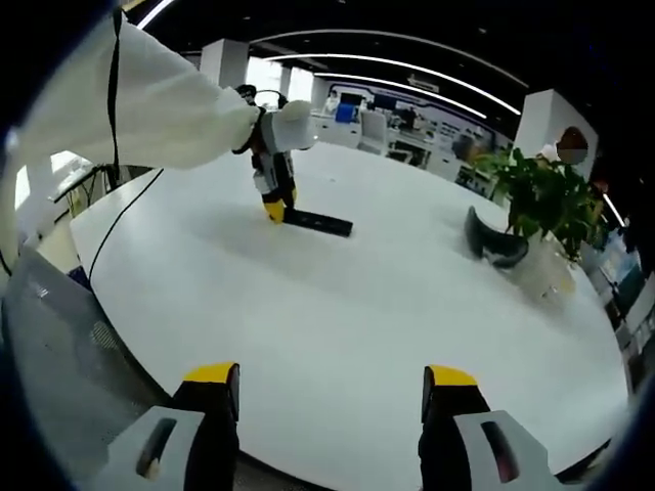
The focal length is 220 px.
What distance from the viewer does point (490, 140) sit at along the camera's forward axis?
318.4 cm

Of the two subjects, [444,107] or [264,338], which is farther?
[444,107]

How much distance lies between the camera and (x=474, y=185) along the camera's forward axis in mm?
2566

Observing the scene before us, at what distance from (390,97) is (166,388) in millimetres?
5548

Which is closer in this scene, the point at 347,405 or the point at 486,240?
the point at 347,405

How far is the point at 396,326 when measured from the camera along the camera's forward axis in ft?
0.797

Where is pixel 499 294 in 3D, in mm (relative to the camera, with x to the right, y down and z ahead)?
(326, 60, 314)

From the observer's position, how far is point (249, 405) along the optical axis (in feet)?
0.499

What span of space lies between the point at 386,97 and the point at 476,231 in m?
5.127

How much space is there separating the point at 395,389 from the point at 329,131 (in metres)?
2.769

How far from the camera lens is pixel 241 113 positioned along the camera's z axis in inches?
8.63

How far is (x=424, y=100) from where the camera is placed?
3.531 meters

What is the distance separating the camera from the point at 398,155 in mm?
1847

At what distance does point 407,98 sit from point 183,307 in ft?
18.108

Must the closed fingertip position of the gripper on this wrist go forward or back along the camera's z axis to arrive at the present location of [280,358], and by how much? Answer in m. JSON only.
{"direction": "forward", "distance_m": 0.067}

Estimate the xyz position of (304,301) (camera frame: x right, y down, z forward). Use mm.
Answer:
(-29, 46, 255)

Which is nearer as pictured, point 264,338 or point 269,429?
point 269,429

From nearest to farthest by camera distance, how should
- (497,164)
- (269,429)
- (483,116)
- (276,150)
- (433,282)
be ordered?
1. (269,429)
2. (276,150)
3. (433,282)
4. (497,164)
5. (483,116)

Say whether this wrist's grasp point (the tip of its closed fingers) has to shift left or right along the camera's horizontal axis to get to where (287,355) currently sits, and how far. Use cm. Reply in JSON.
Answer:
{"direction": "left", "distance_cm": 5.3}

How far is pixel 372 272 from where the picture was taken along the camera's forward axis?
310 mm

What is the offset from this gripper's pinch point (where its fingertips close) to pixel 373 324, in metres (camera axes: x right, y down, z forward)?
(0.040, 0.017, 0.114)

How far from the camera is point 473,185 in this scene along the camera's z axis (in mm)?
2573

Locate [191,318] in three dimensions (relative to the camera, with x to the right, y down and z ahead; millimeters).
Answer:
(-157, 64, 206)

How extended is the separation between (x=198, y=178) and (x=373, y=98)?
5.100 metres

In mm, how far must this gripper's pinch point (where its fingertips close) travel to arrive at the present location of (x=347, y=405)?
86

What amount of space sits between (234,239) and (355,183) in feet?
1.287

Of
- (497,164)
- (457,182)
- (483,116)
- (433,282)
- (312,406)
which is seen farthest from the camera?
(483,116)
